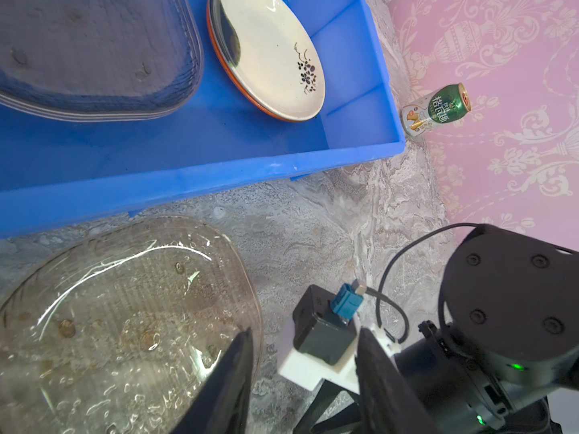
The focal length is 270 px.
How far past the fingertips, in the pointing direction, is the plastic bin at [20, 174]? About 78mm
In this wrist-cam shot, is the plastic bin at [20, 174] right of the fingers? No
